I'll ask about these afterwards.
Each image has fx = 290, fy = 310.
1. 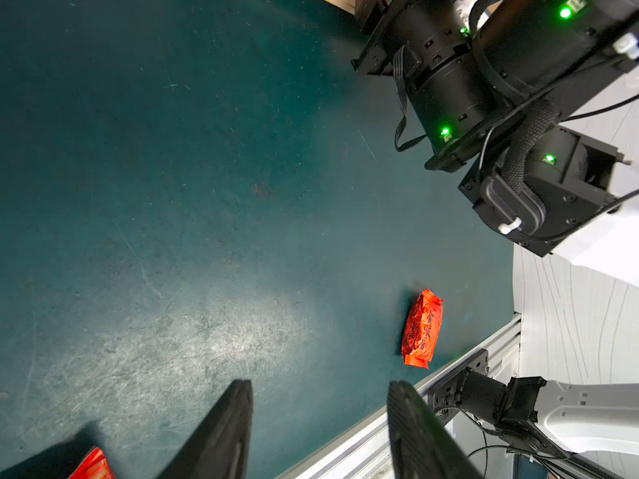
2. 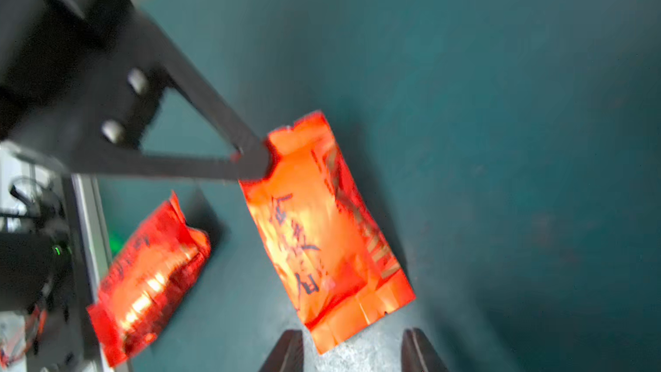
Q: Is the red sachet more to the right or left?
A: left
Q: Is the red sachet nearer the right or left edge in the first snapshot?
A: right
